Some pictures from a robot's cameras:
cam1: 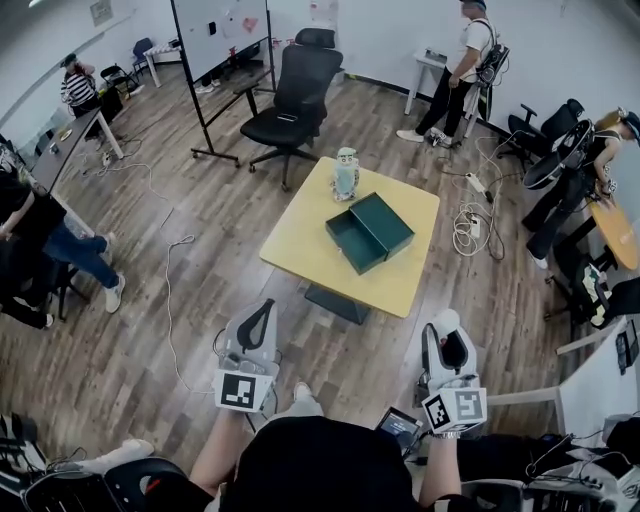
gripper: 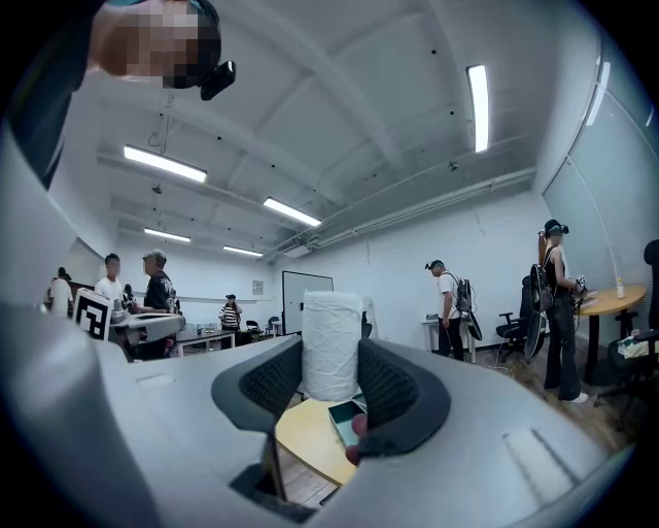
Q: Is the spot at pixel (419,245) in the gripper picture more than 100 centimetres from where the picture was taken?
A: Yes.
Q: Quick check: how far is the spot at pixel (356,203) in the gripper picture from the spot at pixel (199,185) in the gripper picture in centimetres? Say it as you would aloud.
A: Three hundred centimetres.
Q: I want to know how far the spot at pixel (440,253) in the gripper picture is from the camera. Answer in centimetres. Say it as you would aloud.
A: Two hundred fifty centimetres.
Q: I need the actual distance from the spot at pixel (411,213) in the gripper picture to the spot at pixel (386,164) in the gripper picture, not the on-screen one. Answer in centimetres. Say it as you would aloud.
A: One hundred eight centimetres.
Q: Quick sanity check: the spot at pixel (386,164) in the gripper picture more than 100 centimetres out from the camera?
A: Yes.
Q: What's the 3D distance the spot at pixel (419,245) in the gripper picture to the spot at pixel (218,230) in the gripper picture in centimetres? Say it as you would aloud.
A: Five hundred four centimetres.
